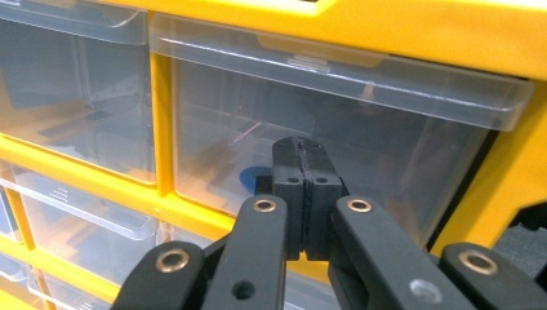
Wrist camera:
1. Which is farther from the spot the photo was taken from, the spot at pixel 318,253 or the spot at pixel 132,144?
[1] the spot at pixel 132,144
[2] the spot at pixel 318,253
1
2. How far off is the spot at pixel 523,61 from whoever took this picture?
[1] 0.018 m
[2] 0.034 m
[3] 0.066 m
3
3. Along the viewing direction, how far away is the spot at pixel 56,269?
[1] 0.198 m
[2] 0.105 m
[3] 0.374 m
[4] 0.705 m
1
4. The spot at pixel 127,292 and the spot at pixel 167,87: which one is nearer to the camera?
[1] the spot at pixel 127,292
[2] the spot at pixel 167,87
1
